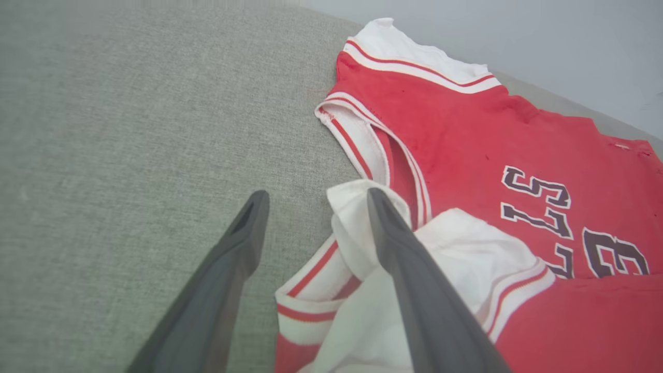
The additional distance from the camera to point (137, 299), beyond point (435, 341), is 54 mm.
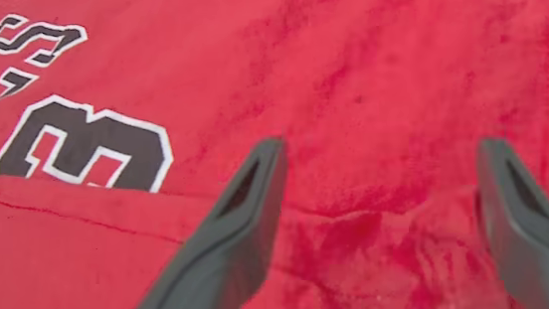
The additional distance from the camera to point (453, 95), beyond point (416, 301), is 20 mm.
